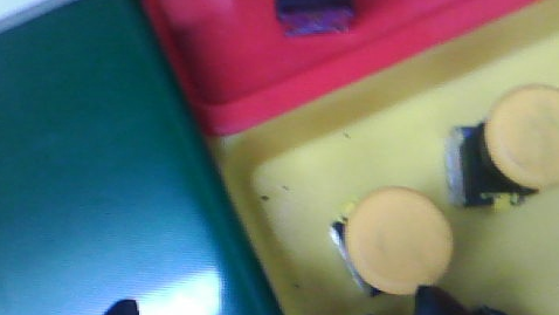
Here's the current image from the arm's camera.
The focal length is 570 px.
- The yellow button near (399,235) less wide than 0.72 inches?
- no
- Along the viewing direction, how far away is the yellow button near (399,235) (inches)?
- approx. 8 inches
